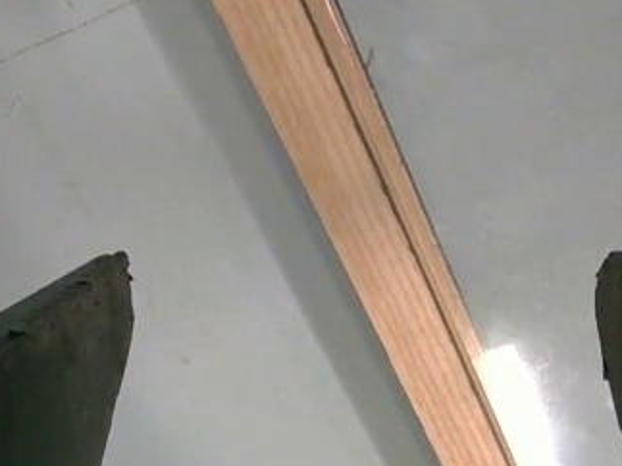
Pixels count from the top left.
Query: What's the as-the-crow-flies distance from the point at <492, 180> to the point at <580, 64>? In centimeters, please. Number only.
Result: 3.3
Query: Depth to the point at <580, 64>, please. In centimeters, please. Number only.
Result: 17.5
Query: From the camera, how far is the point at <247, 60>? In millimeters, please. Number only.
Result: 152
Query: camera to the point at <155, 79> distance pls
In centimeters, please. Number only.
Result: 17.4
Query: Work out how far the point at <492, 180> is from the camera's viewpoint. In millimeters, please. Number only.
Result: 189
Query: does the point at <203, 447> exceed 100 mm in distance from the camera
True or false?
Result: true
